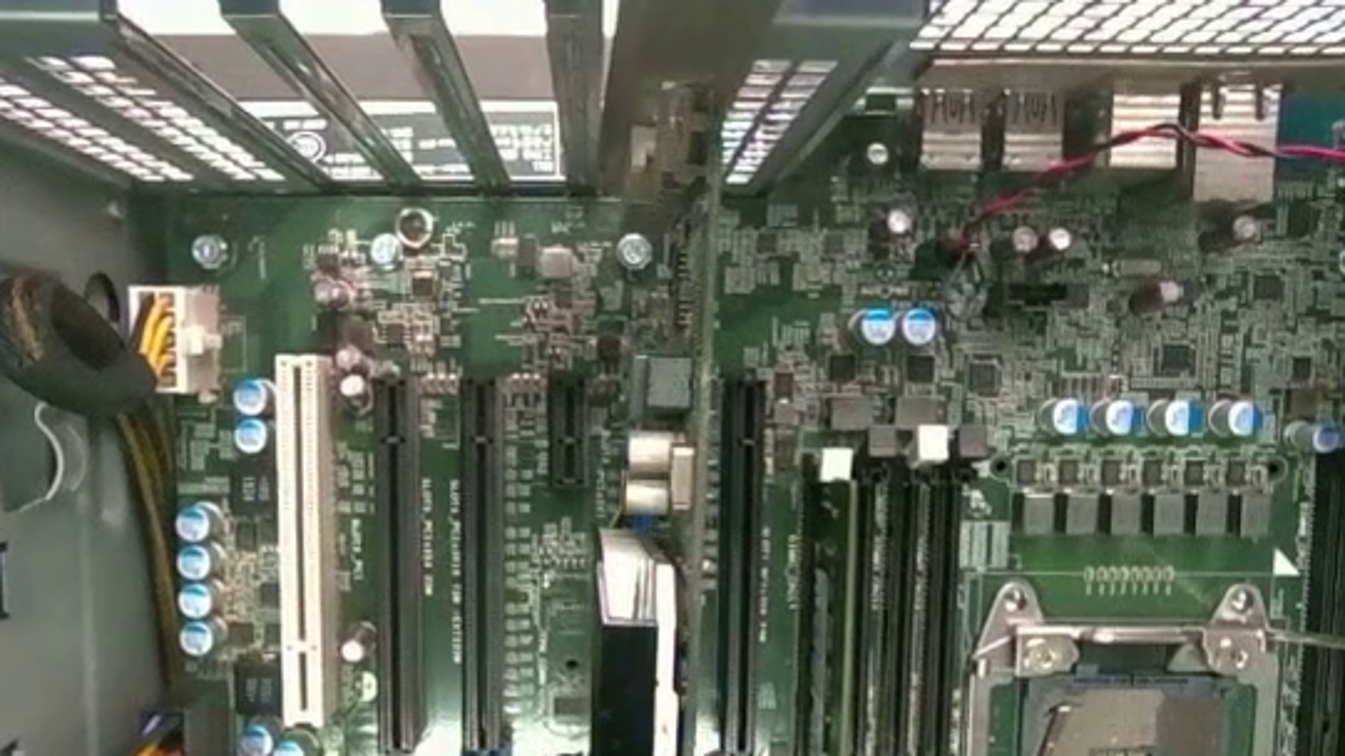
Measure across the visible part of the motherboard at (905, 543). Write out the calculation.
Real span ≈ 27.4 cm
Edge pixels: (182, 500), (1309, 568)
Span in pixels = √((1309 - 182)² + (568 - 500)²) = 1129 px
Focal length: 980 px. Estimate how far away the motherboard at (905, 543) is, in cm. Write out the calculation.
Depth = focal length · real span / span in pixels = 980 · 27.4 / 1129 = 23.8 cm
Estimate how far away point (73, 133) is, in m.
0.17
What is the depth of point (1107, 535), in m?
0.23
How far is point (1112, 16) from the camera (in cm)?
16.9
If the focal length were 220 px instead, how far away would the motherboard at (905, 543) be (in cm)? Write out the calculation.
Depth = focal length · real span / span in pixels = 220 · 27.4 / 1129 = 5.3 cm
